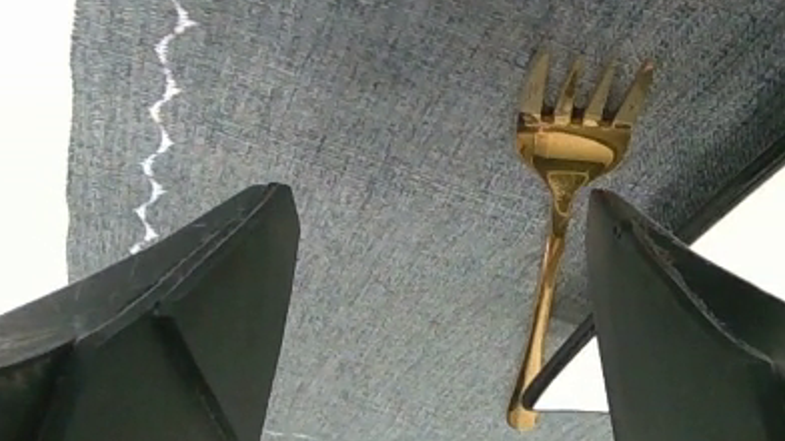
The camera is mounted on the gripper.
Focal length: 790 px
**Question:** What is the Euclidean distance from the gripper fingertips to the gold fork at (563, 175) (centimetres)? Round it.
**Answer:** The gold fork at (563, 175) is 4 cm away.

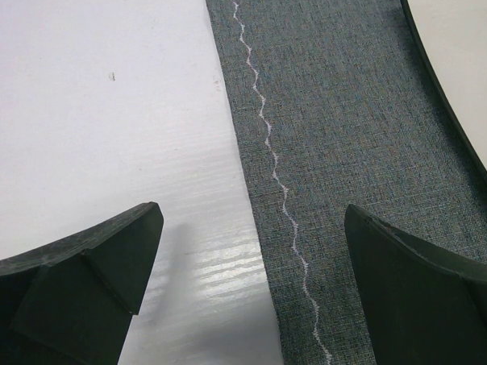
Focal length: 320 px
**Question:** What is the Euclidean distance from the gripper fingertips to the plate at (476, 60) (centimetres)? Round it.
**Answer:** The plate at (476, 60) is 19 cm away.

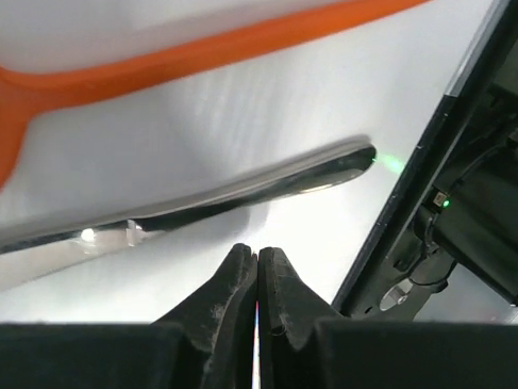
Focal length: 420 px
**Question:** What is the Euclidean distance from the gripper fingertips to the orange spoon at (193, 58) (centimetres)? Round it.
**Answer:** The orange spoon at (193, 58) is 7 cm away.

